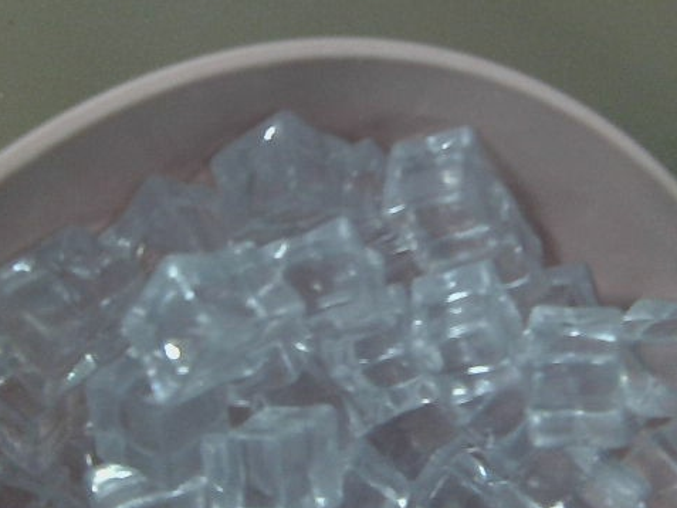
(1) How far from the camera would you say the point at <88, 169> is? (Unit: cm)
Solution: ~20.0 cm.
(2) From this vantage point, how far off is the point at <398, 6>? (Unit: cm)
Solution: ~22.9 cm.
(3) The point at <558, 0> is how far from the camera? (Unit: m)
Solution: ~0.242 m.
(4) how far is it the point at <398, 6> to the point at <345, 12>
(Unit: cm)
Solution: ~1.9 cm.
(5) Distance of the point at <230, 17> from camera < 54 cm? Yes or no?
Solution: Yes.
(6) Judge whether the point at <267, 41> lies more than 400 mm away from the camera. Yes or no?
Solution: No.
